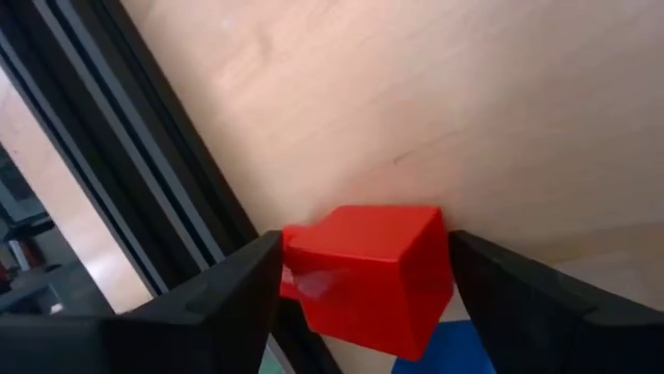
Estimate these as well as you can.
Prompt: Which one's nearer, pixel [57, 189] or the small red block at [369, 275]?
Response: The small red block at [369, 275].

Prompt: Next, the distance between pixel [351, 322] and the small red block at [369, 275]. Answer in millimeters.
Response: I get 19 mm.

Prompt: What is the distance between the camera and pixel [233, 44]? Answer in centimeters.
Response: Its depth is about 10.5 cm.

